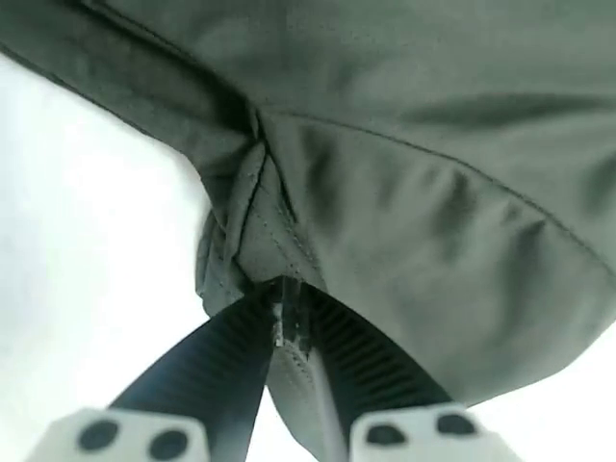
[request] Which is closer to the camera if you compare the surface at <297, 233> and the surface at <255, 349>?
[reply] surface at <255, 349>
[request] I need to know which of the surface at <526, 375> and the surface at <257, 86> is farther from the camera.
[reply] surface at <526, 375>
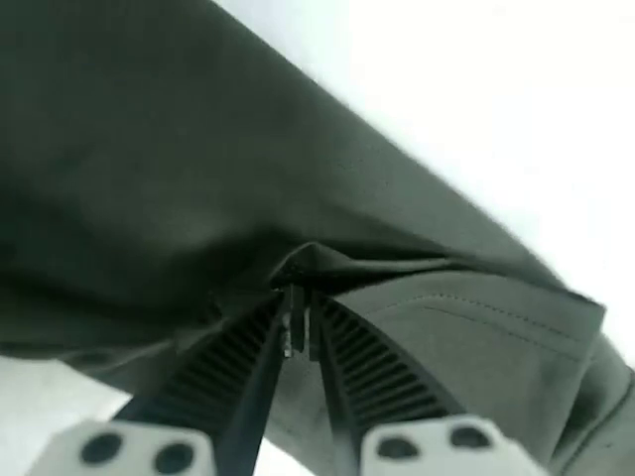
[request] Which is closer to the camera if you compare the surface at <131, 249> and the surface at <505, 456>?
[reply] surface at <505, 456>
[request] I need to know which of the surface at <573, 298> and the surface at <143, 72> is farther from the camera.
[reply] surface at <573, 298>
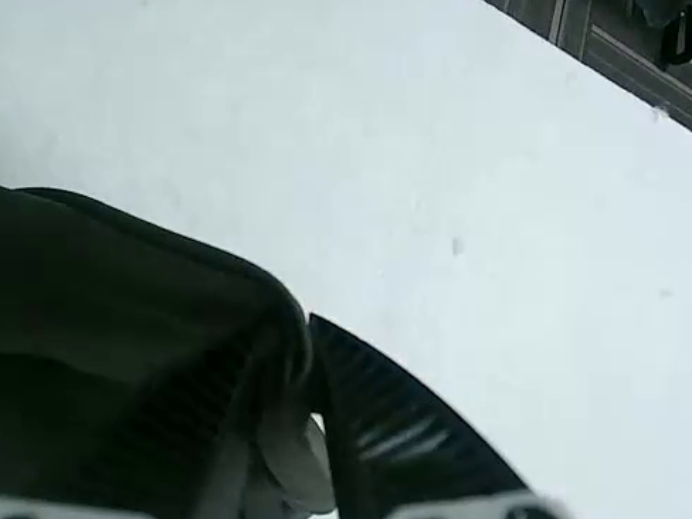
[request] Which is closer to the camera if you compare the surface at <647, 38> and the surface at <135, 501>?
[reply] surface at <135, 501>
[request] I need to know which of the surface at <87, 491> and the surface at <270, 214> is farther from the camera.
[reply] surface at <270, 214>
